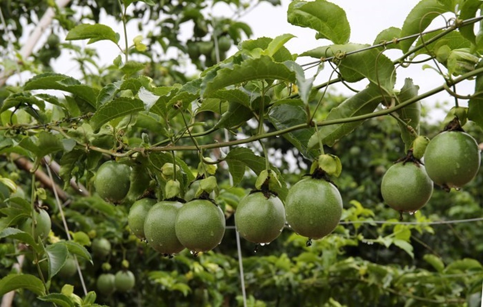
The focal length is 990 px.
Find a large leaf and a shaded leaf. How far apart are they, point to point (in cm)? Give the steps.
Large leaf: at (359, 64), depth ≈ 105.7 cm
Shaded leaf: at (344, 112), depth ≈ 107.5 cm
Gap in the image plane ≈ 5.2 cm
Depth gap = 107.5 - 105.7 = 1.8 cm
Distance = sqrt(gap in the image plane^2 + depth gap^2) = sqrt(5.2^2 + 1.8^2) = 5.5 cm
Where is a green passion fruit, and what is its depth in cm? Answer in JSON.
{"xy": [313, 207], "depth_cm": 99.3}
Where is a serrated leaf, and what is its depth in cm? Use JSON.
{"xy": [249, 74], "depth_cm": 101.3}
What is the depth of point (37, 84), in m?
1.241
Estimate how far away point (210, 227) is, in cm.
105.2
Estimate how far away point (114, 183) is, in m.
1.170
